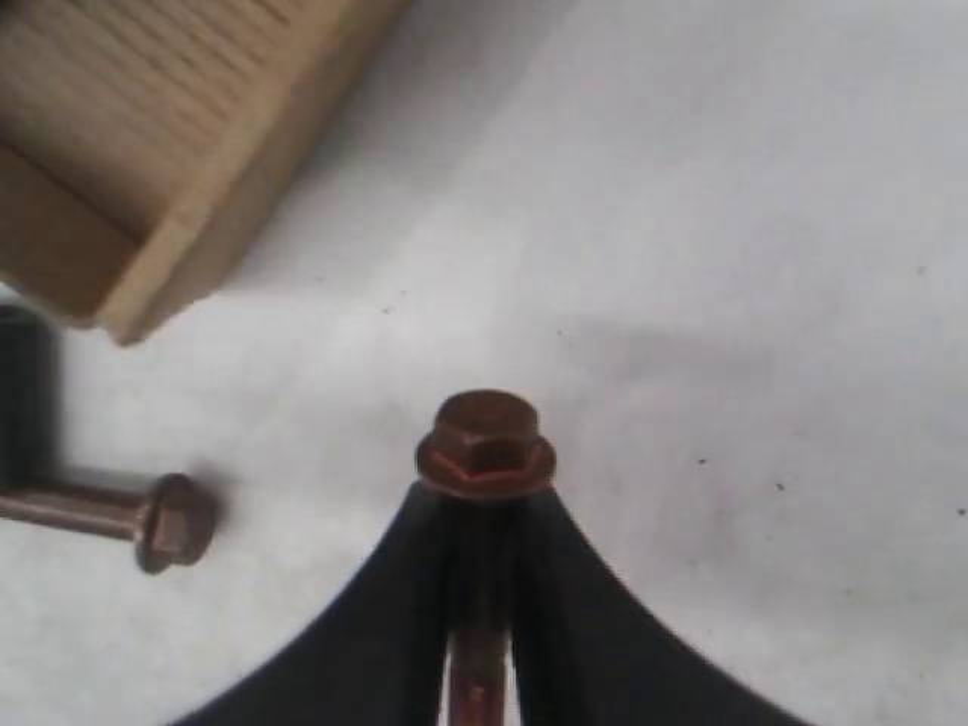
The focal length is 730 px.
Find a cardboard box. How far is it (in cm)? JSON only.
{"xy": [159, 120], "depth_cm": 14.1}
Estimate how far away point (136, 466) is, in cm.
16.1
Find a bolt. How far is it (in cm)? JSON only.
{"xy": [486, 452], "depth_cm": 10.0}
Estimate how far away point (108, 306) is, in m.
0.11
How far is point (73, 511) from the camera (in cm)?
15.3
